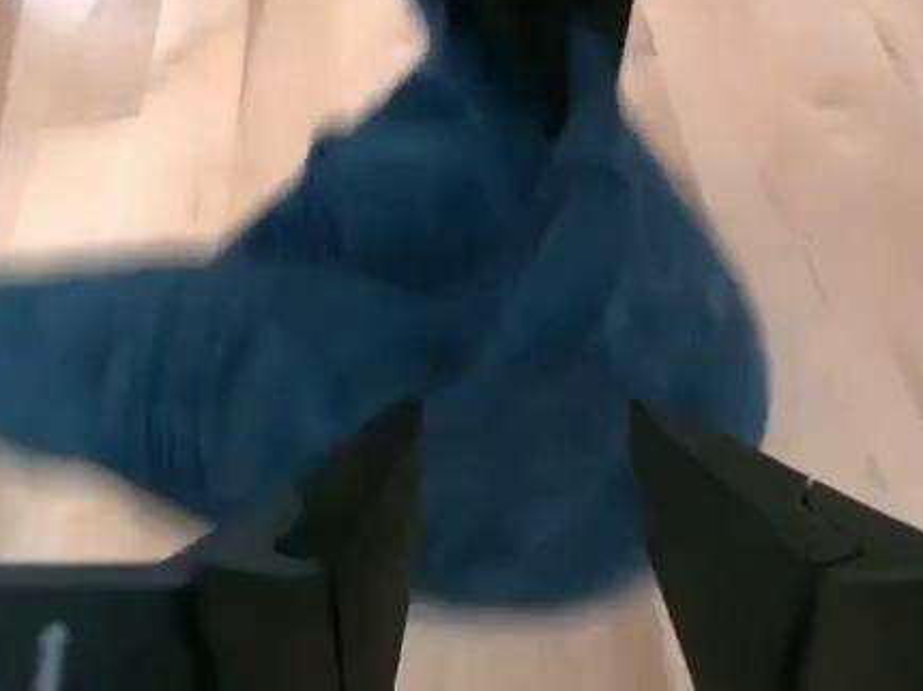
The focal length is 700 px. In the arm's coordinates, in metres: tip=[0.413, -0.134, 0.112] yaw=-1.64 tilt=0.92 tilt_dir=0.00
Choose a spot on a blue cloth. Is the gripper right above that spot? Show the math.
Blue cloth: pixel (421, 350)
Spot straight below the gripper: (537, 573)
Error right in the image ≈ -0.031 m
Error up in the image ≈ 0.056 m
Image right, in the arm's axes = (cos(yaw), sin(yaw)) = (cos(-1.64), sin(-1.64)) = (-0.069, -0.998)
Image up, in the arm's axes = (-sin(yaw), cos(yaw)) = (0.998, -0.069)
Move = error right × image right + error up × image up = -0.031 × (-0.069, -0.998) + 0.056 × (0.998, -0.069) = (0.058, 0.027) m
Goal = tip + move = (0.413, -0.134) + (0.058, 0.027) = (0.471, -0.107) m
Length of the move = √(0.058² + 0.027²) = 0.064 m
Lined up (within 0.02 m)? 0.064 ≥ 0.02, so no
